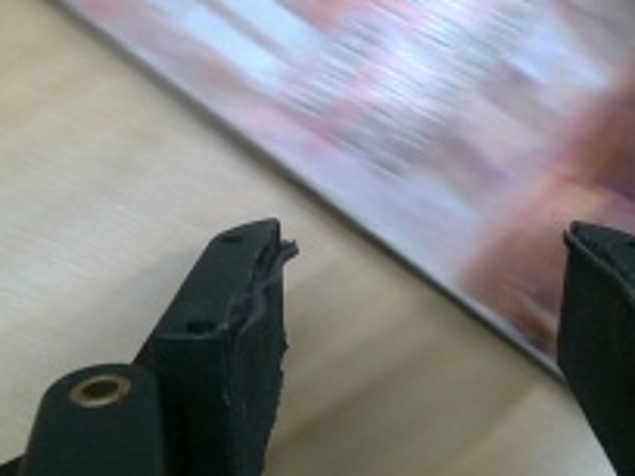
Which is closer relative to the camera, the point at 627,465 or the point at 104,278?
the point at 627,465

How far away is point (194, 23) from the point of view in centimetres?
12.8

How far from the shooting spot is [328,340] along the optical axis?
0.113m

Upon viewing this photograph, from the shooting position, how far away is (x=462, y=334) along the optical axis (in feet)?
0.375

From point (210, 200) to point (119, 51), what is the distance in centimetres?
3.4

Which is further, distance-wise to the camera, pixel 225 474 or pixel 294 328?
pixel 294 328

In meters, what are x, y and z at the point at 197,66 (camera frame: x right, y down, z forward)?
(-0.022, -0.032, 0.126)

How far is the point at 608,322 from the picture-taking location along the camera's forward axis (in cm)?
8.0

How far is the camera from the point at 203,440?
0.072m

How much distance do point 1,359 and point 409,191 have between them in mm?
73

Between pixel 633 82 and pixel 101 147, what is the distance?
3.95 inches

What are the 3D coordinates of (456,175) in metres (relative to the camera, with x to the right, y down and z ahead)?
(0.025, -0.011, 0.121)

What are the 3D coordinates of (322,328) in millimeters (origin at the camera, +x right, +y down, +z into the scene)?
(1, 15, 114)

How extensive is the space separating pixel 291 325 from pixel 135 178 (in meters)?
0.038

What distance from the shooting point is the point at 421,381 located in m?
0.112

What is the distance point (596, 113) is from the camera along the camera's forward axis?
0.125 meters

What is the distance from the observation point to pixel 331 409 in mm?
111

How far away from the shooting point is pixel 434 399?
0.365ft

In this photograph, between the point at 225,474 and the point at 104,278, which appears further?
the point at 104,278
